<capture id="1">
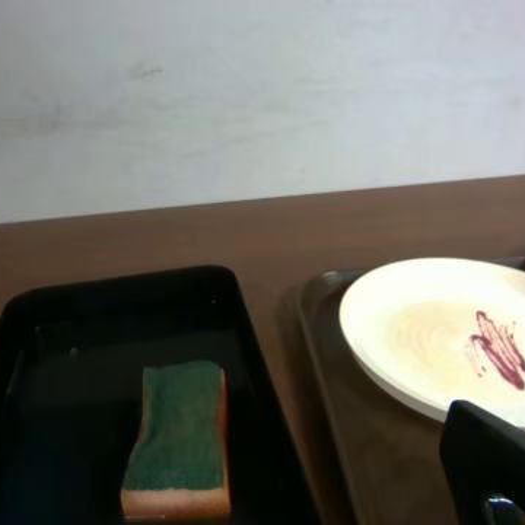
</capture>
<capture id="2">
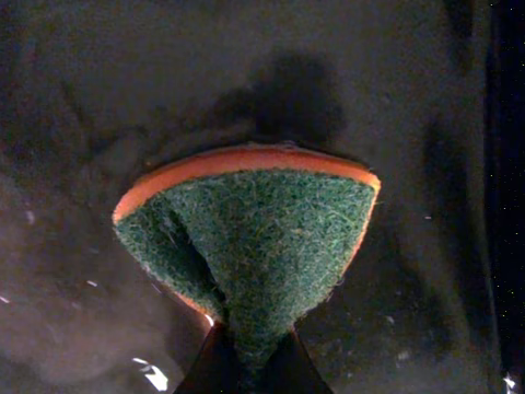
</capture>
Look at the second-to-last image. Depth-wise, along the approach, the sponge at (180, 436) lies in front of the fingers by 5.0 inches.
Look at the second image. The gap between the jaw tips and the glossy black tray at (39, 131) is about 2.9 inches.
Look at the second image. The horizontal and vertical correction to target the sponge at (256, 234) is 0.0 inches to the right and 1.2 inches up.
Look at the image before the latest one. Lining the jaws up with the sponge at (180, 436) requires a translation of 0.7 inches to the left and 5.2 inches down.
